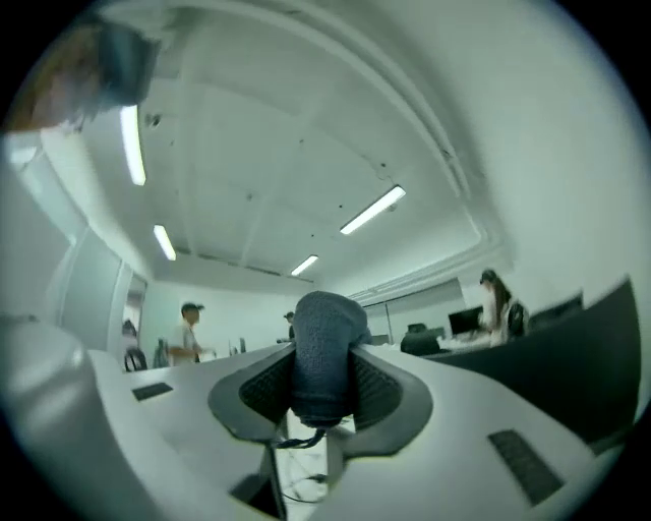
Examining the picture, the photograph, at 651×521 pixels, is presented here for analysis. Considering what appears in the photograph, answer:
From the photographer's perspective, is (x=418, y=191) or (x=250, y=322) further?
(x=250, y=322)

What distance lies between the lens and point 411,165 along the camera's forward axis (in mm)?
2001

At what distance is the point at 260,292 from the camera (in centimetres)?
433.1

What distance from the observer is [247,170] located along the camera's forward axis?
1.895m

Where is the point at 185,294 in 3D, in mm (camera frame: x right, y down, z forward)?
(-3534, 766, 3027)

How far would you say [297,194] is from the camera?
246.0 cm

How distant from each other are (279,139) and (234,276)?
373.6cm

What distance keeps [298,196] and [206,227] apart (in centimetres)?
215.4

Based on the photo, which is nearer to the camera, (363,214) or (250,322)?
(363,214)

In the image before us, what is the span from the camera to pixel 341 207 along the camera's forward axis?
282.3cm

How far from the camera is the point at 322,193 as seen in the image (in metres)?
2.503

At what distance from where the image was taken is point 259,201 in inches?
97.46

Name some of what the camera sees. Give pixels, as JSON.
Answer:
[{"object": "cloth", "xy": [327, 352]}]

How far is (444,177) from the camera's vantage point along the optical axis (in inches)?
80.37

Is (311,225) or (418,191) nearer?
(418,191)

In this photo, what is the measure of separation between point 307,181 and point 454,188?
2.237 m

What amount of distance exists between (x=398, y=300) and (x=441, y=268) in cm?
142.3

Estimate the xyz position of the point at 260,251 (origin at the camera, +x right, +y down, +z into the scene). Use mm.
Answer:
(-1767, -330, 3954)
